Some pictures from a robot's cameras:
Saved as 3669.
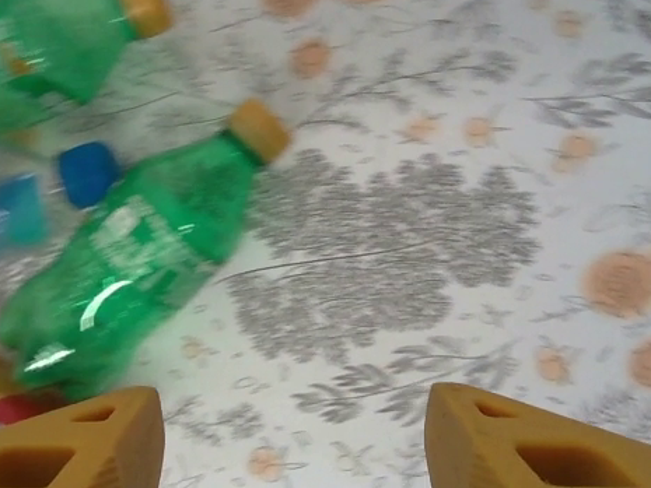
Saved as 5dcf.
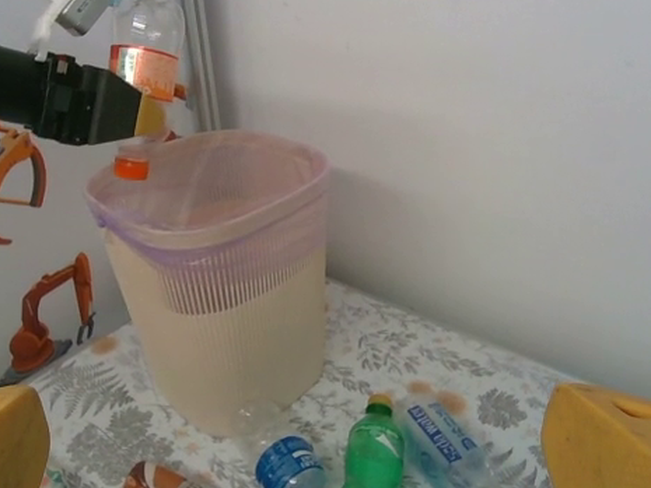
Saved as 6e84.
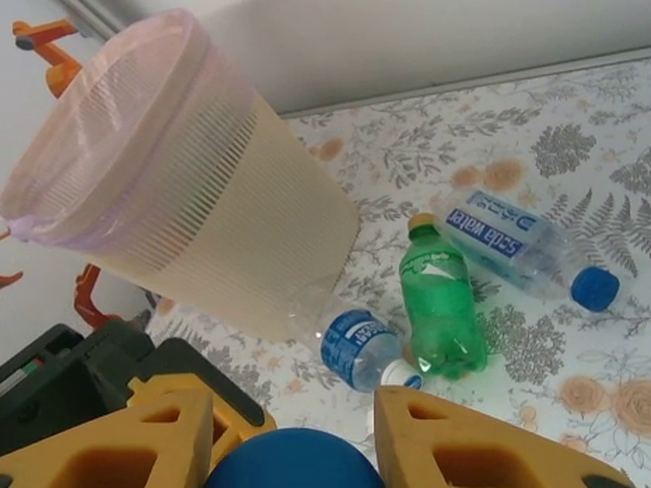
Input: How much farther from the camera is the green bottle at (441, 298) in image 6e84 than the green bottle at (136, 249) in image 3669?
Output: 24 cm
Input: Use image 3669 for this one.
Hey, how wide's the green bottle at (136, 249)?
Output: 6 cm
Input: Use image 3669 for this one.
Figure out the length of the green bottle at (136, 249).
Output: 15 cm
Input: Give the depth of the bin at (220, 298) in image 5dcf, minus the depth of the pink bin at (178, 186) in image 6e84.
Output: 10 cm
